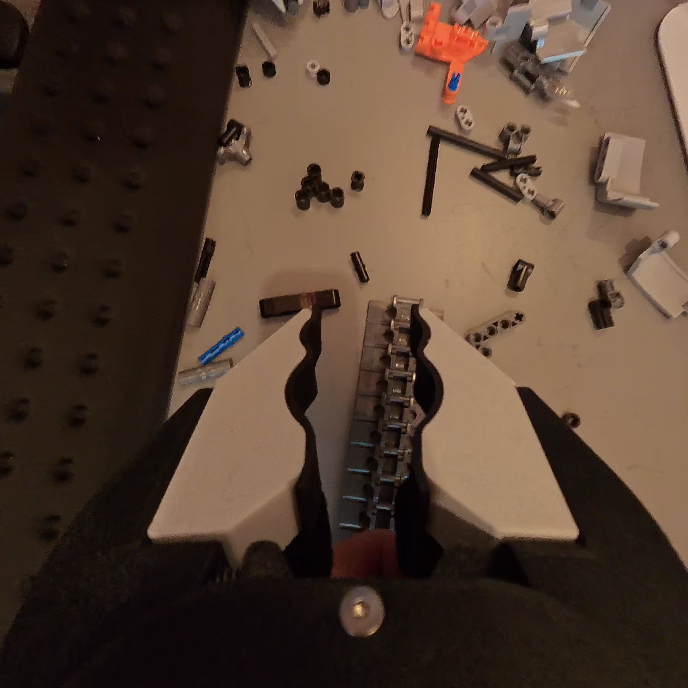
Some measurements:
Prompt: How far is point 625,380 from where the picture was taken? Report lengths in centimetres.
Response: 18.7 centimetres

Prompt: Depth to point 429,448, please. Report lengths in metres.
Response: 0.076 metres

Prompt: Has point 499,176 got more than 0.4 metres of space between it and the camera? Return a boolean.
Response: False

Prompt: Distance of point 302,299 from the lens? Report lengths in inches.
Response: 7.6 inches

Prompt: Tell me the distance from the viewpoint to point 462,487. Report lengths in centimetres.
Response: 6.8 centimetres

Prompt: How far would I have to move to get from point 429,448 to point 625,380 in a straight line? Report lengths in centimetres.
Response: 16.9 centimetres

